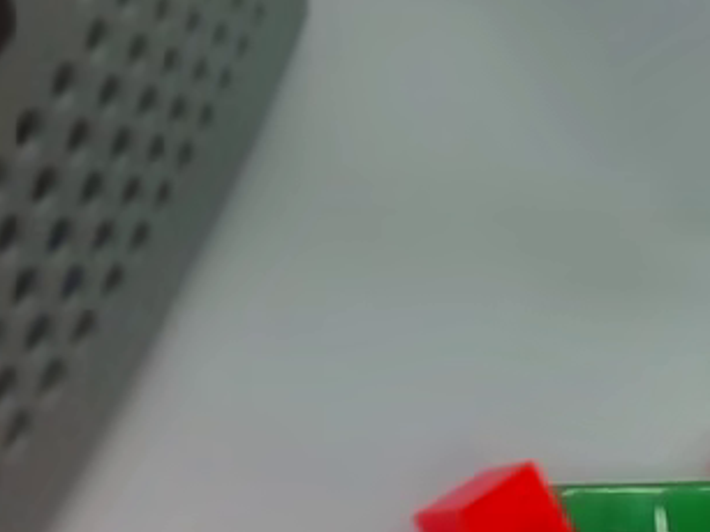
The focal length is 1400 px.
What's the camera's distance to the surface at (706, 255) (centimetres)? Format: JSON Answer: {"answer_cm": 28.2}
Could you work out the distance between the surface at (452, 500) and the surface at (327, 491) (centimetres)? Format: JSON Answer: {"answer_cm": 3.0}
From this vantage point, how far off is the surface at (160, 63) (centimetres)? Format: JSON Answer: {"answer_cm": 22.5}
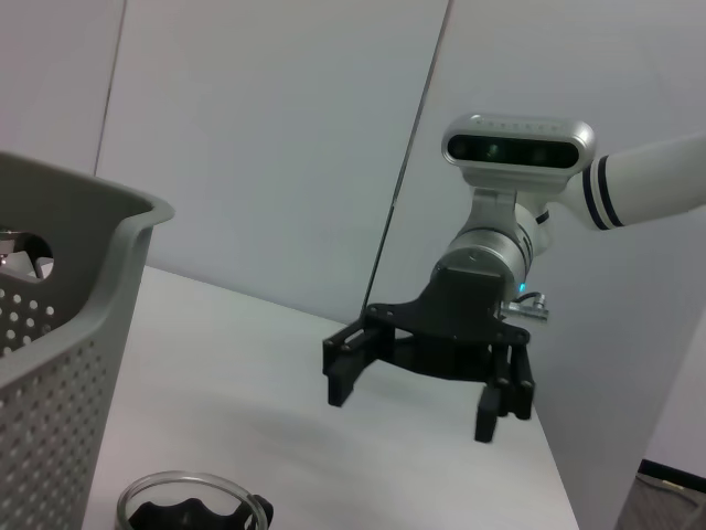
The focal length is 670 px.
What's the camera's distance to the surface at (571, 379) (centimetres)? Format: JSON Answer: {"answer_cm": 84.6}
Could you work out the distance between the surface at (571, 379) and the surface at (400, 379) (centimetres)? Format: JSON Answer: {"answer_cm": 25.3}
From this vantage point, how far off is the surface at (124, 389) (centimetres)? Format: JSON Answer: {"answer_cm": 54.9}
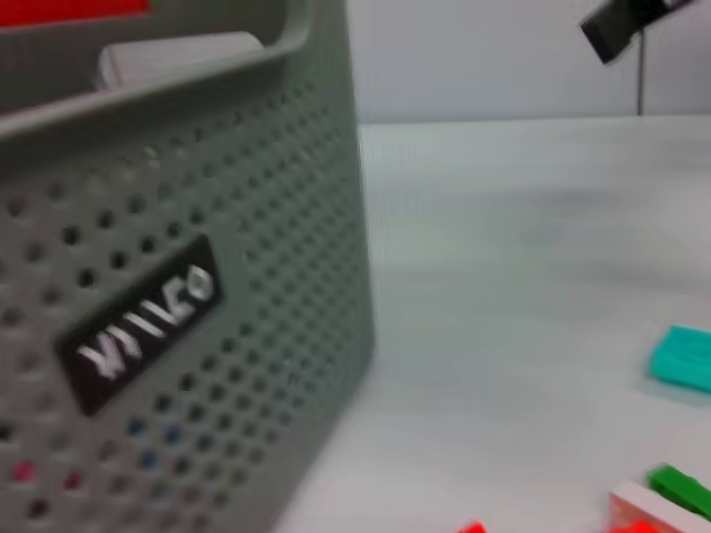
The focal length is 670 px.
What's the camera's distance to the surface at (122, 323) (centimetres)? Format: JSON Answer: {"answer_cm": 16.4}
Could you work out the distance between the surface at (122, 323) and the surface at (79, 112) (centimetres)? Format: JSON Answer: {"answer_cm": 5.1}
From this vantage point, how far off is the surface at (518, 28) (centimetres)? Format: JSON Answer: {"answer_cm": 76.6}
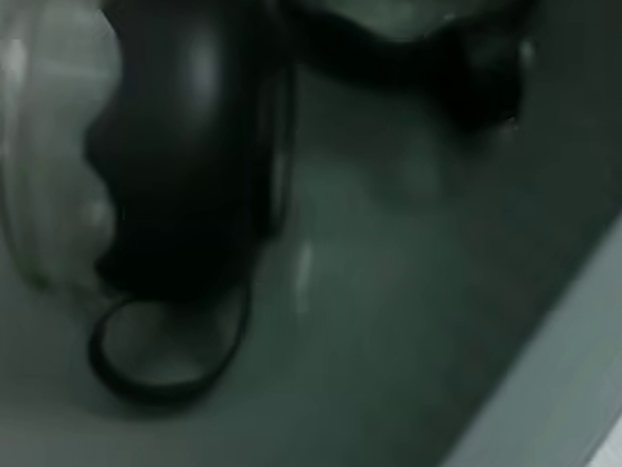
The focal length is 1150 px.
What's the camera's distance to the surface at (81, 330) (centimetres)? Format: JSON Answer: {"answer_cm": 27.9}
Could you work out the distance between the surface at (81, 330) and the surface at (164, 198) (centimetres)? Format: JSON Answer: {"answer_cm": 6.7}
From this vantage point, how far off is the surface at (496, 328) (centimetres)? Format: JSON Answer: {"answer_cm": 27.4}
